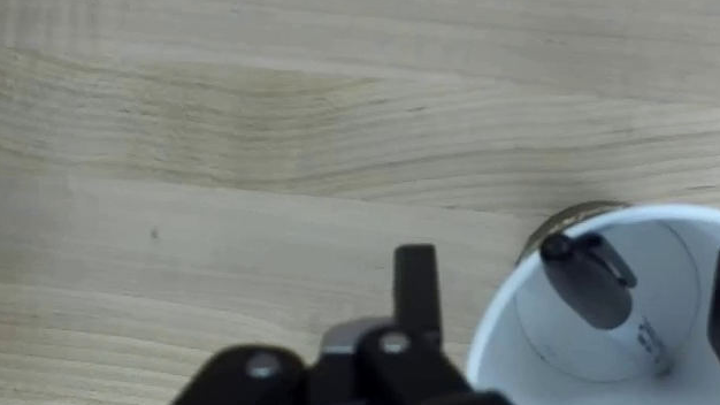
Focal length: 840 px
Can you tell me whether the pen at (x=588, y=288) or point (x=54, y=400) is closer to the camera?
the pen at (x=588, y=288)
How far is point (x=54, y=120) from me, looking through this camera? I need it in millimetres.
approx. 308 mm
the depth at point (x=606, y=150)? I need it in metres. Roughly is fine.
approx. 0.28 m
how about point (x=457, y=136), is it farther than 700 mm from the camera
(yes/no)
no
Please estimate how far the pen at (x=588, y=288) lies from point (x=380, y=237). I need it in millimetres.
approx. 127 mm
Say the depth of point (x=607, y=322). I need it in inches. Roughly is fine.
approx. 8 in
